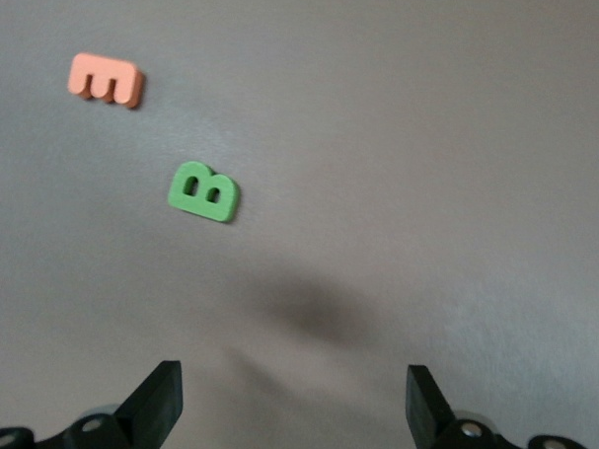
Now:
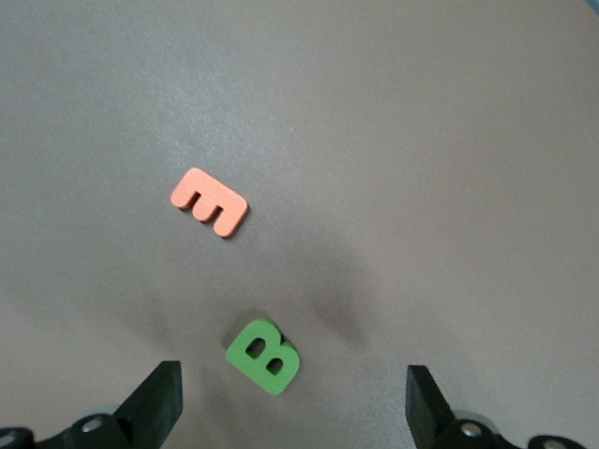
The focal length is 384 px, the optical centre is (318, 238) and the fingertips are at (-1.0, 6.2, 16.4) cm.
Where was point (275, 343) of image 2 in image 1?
[206, 175]
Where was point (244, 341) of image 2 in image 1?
[179, 185]
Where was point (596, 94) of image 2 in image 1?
out of view
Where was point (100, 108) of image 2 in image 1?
out of view
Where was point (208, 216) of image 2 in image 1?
[106, 91]
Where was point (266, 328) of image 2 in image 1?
[195, 165]
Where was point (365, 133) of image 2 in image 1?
out of view
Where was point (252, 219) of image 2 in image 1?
[149, 82]
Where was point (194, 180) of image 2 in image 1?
[83, 64]
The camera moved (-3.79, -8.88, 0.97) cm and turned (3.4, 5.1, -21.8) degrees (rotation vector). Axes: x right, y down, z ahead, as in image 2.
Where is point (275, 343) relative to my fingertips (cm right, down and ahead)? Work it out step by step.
Match in image 1: (206, 175)
Lens distortion: small
Corrected for the turn = (206, 175) rotated by (-3.4, -5.1, 21.8) degrees = (198, 152)
Shift in y = 152 - 343 = -191 px
Pixels from centre = 152 - 238 = -86 px
Depth = (focal length · move down - pixels from centre · move ahead) / shift = (384 · (-8.88) - (-86) · 0.97) / (-191) = (-3409.92 - (-83.42)) / (-191) = -3326.5 / (-191) = 17.4 cm
Right of the camera = (x - centre x) · depth / focal length = (275 - 318) · 17.4 / 384 = -1.9 cm
Down from the camera = (y - centre y) · depth / focal length = (343 - 238) · 17.4 / 384 = 4.8 cm
Offset = (right, down, depth) - fingertips = (-1.9, 4.8, 17.4) - (-1.0, 6.2, 16.4) = (-0.9, -1.4, 1.0) cm
Would closing now pinch that exact spot? maybe
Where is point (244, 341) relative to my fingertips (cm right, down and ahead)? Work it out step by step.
Match in image 1: (179, 185)
Lens distortion: small
Corrected for the turn = (179, 185) rotated by (-3.4, -5.1, 21.8) degrees = (168, 151)
Shift in y = 151 - 341 = -190 px
Pixels from centre = 151 - 238 = -87 px
Depth = (focal length · move down - pixels from centre · move ahead) / shift = (384 · (-8.88) - (-87) · 0.97) / (-190) = (-3409.92 - (-84.39)) / (-190) = -3325.53 / (-190) = 17.5 cm
Right of the camera = (x - centre x) · depth / focal length = (244 - 318) · 17.5 / 384 = -3.4 cm
Down from the camera = (y - centre y) · depth / focal length = (341 - 238) · 17.5 / 384 = 4.7 cm
Offset = (right, down, depth) - fingertips = (-3.4, 4.7, 17.5) - (-1.0, 6.2, 16.4) = (-2.4, -1.5, 1.1) cm
Would closing now pinch that exact spot? maybe
